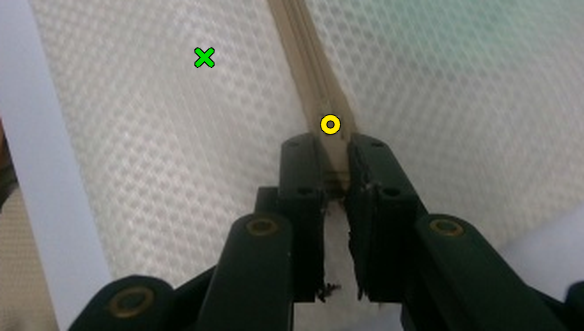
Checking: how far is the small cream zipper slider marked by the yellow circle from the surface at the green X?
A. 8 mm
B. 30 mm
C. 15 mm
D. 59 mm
D

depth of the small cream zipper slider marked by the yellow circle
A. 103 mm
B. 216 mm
A

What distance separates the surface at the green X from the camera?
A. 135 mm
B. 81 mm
A

